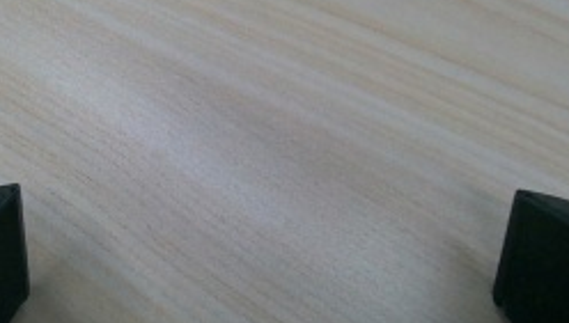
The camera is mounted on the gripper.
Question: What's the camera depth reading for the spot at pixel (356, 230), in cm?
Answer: 10.8 centimetres

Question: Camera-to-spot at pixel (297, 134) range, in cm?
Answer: 11.7 centimetres

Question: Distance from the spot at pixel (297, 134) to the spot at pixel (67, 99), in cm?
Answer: 5.5 centimetres

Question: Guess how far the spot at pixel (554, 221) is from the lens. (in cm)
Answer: 8.1 centimetres

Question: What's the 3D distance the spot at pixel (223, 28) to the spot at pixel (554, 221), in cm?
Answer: 8.5 centimetres

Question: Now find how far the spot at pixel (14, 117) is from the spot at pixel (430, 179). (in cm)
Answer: 9.6 centimetres

